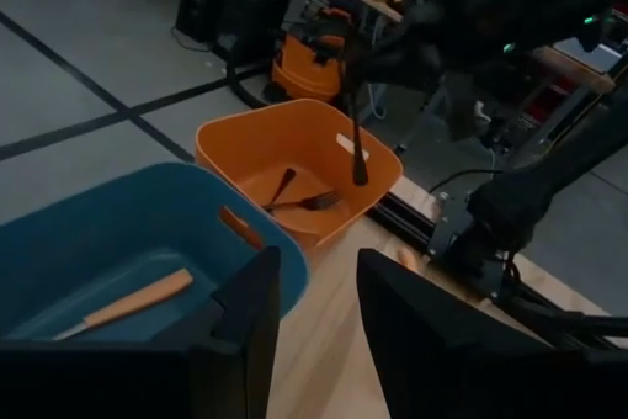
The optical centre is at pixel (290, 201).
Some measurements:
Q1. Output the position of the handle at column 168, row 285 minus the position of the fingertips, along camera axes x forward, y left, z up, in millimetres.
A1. 299, 135, -67

